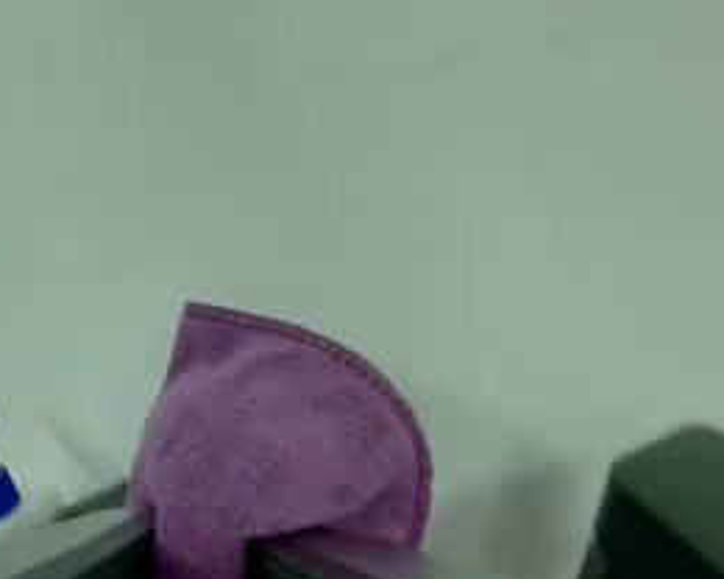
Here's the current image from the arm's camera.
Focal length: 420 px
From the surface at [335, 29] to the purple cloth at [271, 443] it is 11.7 cm.
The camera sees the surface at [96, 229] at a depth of 14.6 cm.
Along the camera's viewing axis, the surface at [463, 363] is 13.8 cm out.
